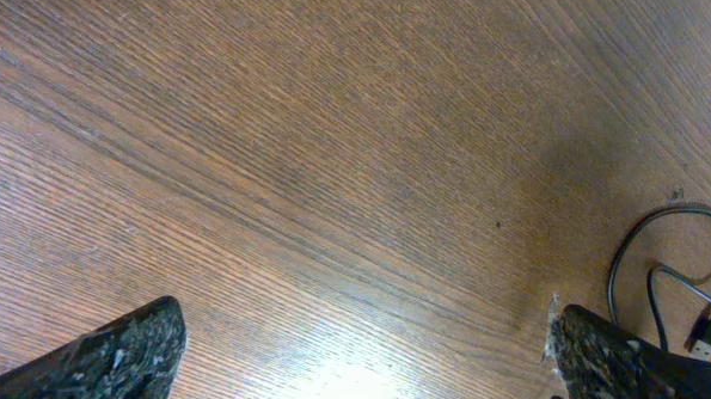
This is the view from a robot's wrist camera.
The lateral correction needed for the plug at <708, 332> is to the right.
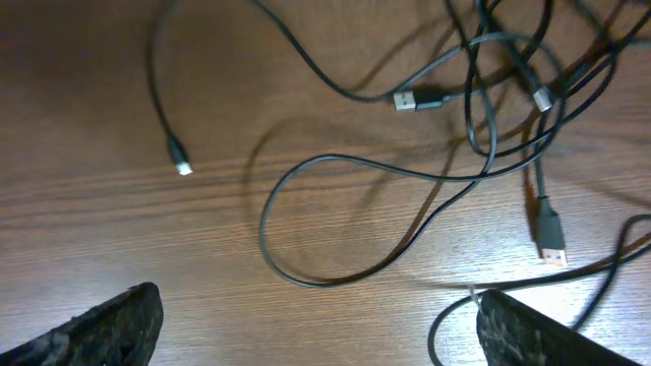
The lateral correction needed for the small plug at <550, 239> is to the right.
